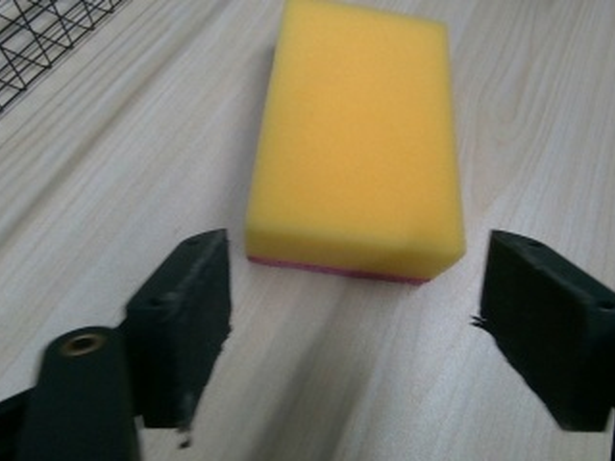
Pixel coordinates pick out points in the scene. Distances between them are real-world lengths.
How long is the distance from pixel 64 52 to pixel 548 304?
202 mm

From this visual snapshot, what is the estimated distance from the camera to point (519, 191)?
0.18m

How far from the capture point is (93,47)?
183 mm

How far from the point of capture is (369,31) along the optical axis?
16.5 centimetres

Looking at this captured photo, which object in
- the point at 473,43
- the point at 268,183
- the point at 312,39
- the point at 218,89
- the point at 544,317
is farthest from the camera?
the point at 473,43

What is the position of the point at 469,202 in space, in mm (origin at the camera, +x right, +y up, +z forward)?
(69, 12, 174)

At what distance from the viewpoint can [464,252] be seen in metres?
0.13

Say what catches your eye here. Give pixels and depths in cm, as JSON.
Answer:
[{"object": "yellow rectangular foam sponge", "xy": [360, 135], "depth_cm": 14.4}]

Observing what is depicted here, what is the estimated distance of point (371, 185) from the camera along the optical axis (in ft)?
0.45

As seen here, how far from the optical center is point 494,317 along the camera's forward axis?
0.09m

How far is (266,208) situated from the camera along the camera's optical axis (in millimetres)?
128

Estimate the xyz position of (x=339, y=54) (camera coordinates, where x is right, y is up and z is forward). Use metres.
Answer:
(0.012, 0.067, 0.158)

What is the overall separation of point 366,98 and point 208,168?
0.218 feet

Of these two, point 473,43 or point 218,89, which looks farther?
point 473,43

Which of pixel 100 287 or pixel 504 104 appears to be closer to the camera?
pixel 100 287

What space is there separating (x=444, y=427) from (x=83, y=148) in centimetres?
16.6

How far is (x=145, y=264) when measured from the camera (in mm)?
148
